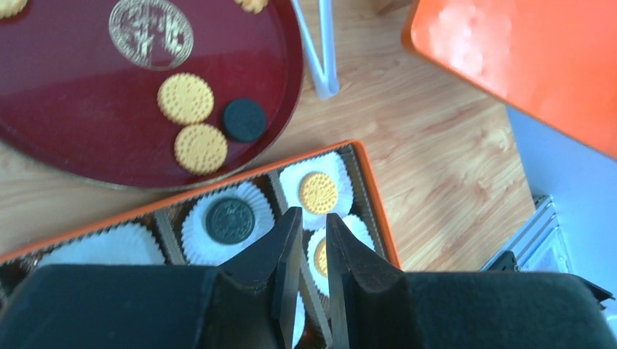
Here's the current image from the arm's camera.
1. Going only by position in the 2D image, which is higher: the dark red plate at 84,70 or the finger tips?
The dark red plate at 84,70 is higher in the 2D image.
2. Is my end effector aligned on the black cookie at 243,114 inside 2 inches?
No
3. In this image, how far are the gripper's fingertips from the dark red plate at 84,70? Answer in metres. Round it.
I'd put it at 0.25 metres.
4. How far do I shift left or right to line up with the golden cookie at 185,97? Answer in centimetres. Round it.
Maybe 12 centimetres to the left.
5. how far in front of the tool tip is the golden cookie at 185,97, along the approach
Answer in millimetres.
Approximately 161 millimetres.
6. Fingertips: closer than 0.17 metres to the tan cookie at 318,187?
No
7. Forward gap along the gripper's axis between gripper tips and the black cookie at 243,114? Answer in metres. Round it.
About 0.17 metres, forward only.
